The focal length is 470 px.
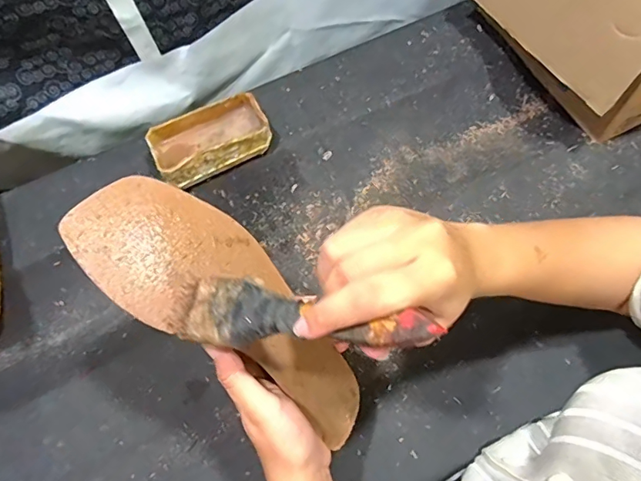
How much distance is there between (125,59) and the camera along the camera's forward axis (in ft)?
2.161

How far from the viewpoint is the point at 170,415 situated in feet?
1.433

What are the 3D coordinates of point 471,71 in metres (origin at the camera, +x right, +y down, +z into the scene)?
(0.185, -0.208, 0.582)

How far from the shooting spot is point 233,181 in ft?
1.761

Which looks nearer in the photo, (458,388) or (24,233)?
(458,388)

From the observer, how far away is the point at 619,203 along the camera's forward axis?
19.41 inches

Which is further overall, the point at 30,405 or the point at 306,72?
the point at 306,72

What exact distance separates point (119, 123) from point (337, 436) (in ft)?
1.936

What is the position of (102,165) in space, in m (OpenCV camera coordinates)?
(-0.250, -0.086, 0.541)

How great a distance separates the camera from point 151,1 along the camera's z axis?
60.1 cm

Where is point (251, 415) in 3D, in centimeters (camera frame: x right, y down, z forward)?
(-4.2, 10.7, 28.9)

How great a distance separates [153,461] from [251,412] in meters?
0.197

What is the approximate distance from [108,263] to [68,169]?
12.75 inches

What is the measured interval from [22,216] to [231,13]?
401mm

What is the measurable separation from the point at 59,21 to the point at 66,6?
2.2 centimetres

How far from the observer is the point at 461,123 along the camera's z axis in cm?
57.8

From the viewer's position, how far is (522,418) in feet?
1.356

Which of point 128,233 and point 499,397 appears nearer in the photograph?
point 128,233

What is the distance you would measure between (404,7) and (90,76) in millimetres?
531

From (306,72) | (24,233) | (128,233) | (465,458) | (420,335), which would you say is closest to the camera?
(420,335)

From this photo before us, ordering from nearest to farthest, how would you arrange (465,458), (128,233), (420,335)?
(420,335), (128,233), (465,458)

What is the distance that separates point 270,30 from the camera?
776 millimetres

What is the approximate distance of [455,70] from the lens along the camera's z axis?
580 mm
